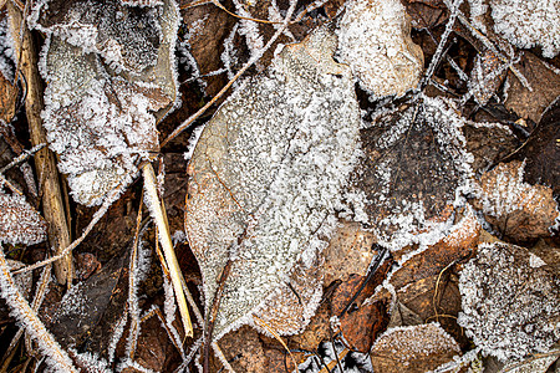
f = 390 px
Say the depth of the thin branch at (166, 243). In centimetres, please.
I'd say 9.5 cm.
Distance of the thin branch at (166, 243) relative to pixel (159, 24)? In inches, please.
That's roughly 2.0 in.
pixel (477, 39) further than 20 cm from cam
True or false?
False
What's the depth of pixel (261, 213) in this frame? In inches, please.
3.5 in.
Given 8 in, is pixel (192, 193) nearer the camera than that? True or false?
True
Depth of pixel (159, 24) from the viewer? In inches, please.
Depth: 3.6 in.
